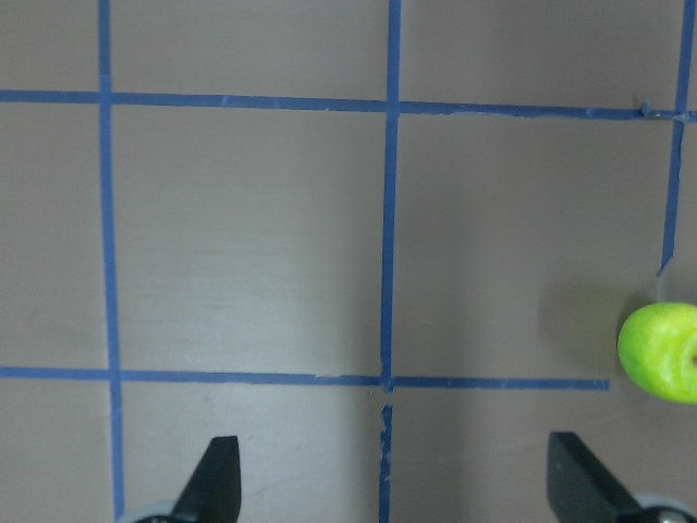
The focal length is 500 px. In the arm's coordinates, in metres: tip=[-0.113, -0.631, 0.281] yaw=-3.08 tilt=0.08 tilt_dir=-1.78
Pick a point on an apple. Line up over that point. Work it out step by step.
Apple: pixel (657, 343)
Where the gripper would land: (361, 318)
Gap right in the picture ≈ 0.227 m
Gap up in the picture ≈ -0.018 m
Picture right, in the arm's axes = (cos(yaw), sin(yaw)) = (cos(-3.08), sin(-3.08)) = (-0.998, -0.062)
Picture up, in the arm's axes = (-sin(yaw), cos(yaw)) = (0.062, -0.998)
Move = gap right × picture right + gap up × picture up = 0.227 × (-0.998, -0.062) + (-0.018) × (0.062, -0.998) = (-0.228, 0.004) m
Goal = tip + move = (-0.113, -0.631) + (-0.228, 0.004) = (-0.341, -0.627) m
Length of the move = √((-0.228)² + 0.004²) = 0.228 m
Already lined up (within 0.02 m)? 0.228 ≥ 0.02, so no
